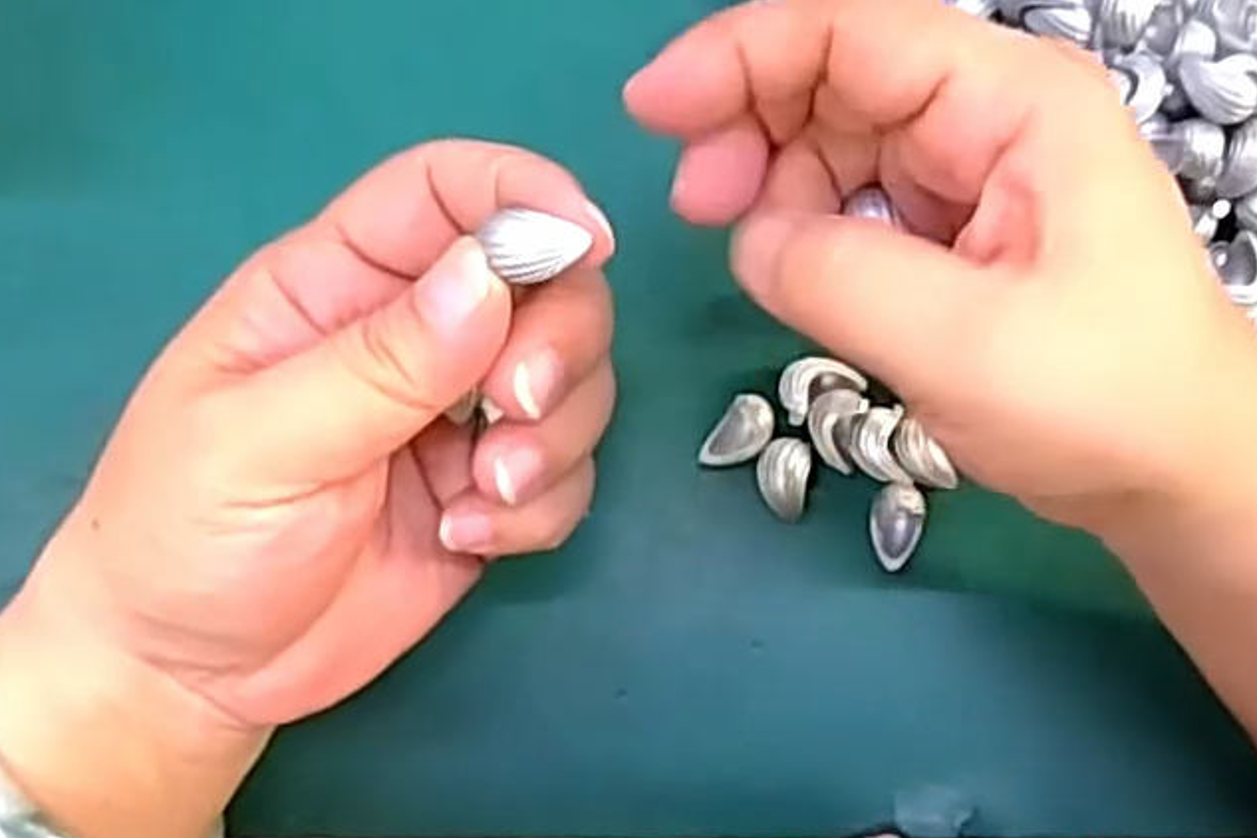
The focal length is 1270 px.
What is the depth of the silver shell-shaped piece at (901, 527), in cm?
30.3
